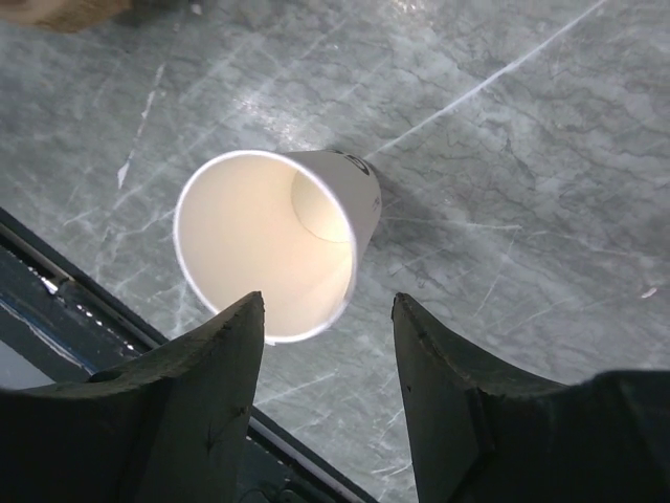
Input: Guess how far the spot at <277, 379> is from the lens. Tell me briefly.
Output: Measured from the camera, the spot at <277, 379> is 13.8 inches away.
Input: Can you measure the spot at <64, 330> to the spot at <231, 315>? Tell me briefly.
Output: The spot at <231, 315> lies at a distance from the spot at <64, 330> of about 15.4 inches.
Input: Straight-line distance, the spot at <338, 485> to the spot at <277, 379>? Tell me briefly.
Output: The Euclidean distance from the spot at <338, 485> to the spot at <277, 379> measures 4.8 inches.
